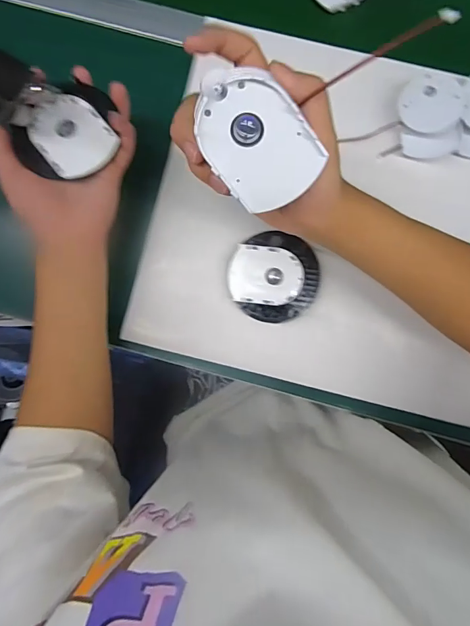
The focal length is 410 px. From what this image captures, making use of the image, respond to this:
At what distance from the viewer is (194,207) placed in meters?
0.455

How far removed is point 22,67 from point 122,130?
0.092 metres

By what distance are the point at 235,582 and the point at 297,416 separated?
0.813 ft

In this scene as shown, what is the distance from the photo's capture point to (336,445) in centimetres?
41.8

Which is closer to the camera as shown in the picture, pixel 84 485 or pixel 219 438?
pixel 84 485

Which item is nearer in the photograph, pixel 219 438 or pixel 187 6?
pixel 219 438

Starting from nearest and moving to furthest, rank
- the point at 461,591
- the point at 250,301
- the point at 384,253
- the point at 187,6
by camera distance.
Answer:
the point at 461,591
the point at 384,253
the point at 250,301
the point at 187,6

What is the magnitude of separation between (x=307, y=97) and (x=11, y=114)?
235 millimetres

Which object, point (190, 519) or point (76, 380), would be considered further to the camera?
point (76, 380)

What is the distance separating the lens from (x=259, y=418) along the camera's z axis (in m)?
0.482

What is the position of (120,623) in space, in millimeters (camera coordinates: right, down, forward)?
(-58, 158, 247)

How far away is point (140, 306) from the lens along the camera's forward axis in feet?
1.531

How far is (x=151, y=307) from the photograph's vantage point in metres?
0.471

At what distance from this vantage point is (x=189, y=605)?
0.247m

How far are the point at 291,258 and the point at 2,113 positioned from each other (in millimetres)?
285

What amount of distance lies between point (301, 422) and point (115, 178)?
0.321 meters

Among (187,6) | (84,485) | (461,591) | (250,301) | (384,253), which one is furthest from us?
(187,6)

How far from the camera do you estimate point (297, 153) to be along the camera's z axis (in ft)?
0.764

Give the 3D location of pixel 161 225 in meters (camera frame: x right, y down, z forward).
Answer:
(-0.080, -0.103, 0.456)

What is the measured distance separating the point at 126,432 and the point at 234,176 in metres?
0.746

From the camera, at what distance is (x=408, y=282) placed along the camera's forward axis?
31.6 centimetres

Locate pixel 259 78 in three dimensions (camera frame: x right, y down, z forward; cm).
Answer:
(1.3, -12.7, 20.3)

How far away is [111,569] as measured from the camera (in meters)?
0.281
